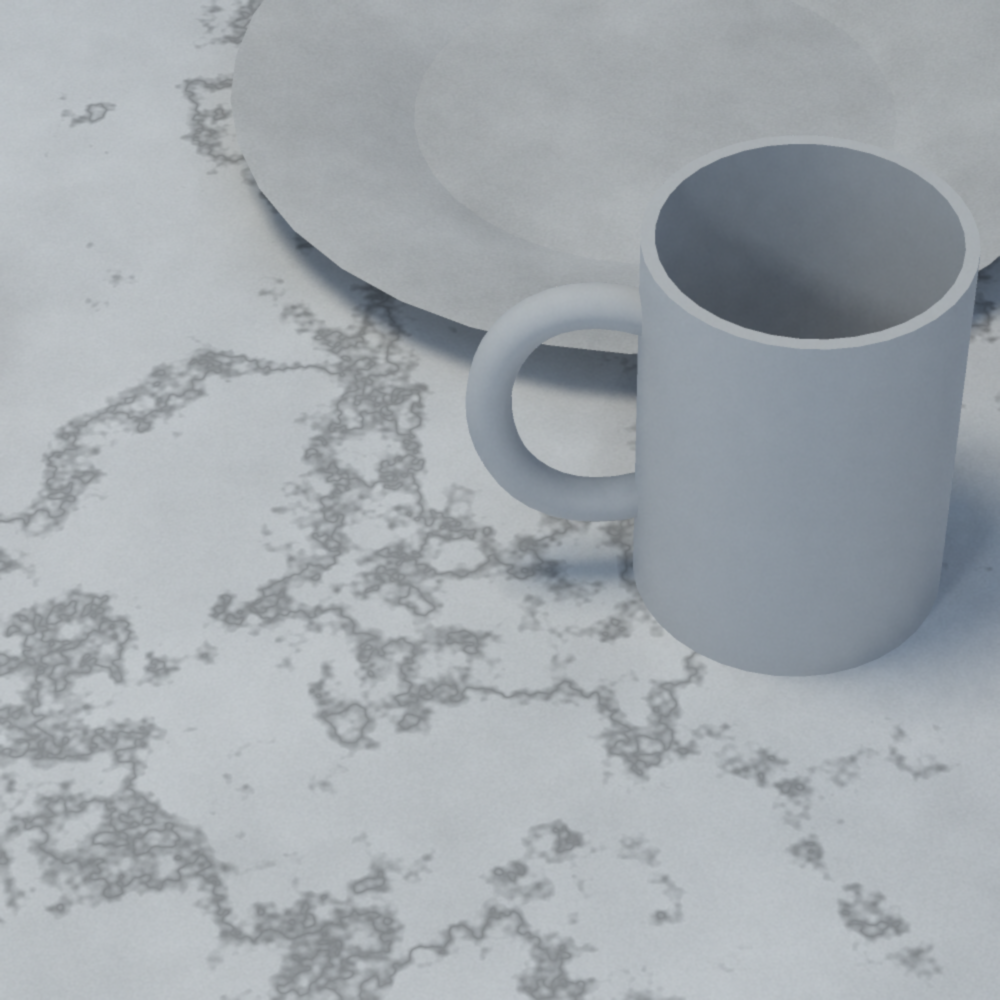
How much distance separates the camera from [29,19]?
0.837 m

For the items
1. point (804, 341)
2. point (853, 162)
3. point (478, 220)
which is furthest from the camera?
point (478, 220)

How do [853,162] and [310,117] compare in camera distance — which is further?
[310,117]

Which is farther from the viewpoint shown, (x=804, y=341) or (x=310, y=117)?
(x=310, y=117)

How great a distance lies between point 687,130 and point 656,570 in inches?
6.88

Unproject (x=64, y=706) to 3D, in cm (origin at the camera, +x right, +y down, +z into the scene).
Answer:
(-9.4, 4.5, 65.0)

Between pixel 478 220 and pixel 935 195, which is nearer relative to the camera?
pixel 935 195

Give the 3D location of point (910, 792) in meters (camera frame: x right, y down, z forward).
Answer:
(0.086, 0.061, 0.629)

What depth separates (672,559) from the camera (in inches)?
25.47

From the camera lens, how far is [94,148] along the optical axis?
0.794m

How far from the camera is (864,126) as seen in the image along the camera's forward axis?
789mm

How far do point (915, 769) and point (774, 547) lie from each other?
5.6 cm

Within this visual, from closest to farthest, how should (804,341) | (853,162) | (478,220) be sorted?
(804,341) < (853,162) < (478,220)

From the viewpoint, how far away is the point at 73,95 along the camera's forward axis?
81.1 cm

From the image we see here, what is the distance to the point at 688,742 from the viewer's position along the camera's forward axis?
2.100 ft

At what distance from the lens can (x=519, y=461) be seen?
64.9cm

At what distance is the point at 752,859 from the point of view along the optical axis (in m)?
0.617

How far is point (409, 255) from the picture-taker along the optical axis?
2.425 ft

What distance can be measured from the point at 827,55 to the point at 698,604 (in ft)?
0.728

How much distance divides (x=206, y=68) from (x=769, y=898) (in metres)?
0.319

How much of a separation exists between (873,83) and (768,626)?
0.706 feet

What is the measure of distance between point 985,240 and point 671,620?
14.4 centimetres

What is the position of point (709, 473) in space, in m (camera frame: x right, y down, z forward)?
(0.043, -0.005, 0.620)
